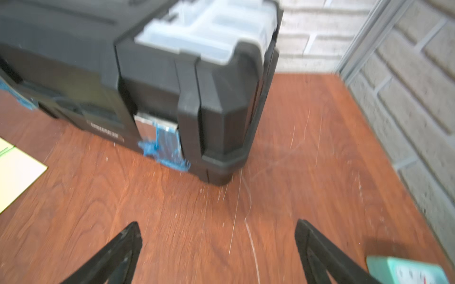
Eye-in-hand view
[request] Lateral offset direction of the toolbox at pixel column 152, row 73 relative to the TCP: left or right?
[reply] Should be left.
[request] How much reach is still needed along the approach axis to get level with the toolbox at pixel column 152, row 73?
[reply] That'd be 0.075 m.
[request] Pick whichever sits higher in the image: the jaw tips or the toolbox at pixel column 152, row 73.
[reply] In the image, the toolbox at pixel column 152, row 73 appears higher than the jaw tips.
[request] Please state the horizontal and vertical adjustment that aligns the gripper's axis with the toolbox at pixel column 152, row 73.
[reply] Go 0.056 m to the left and 0.074 m up.
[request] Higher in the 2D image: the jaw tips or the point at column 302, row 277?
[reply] In the 2D image, the jaw tips appear higher than the point at column 302, row 277.
